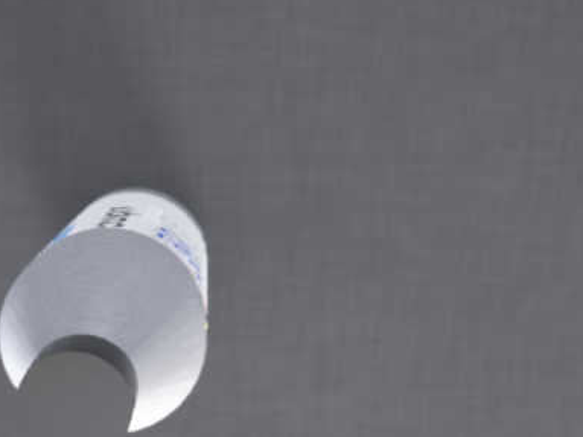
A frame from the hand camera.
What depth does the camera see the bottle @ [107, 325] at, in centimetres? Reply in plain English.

From the lens, the bottle @ [107, 325] is about 19.4 cm away.

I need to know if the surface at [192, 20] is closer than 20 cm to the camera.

No.

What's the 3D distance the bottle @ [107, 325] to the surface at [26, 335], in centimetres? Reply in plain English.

The actual distance between the bottle @ [107, 325] and the surface at [26, 335] is close to 2.7 cm.

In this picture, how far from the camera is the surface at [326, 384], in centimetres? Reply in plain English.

In this image, the depth of the surface at [326, 384] is roughly 36.0 cm.

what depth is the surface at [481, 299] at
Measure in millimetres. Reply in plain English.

The range from the camera to the surface at [481, 299] is 361 mm.

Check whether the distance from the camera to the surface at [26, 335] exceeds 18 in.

No.

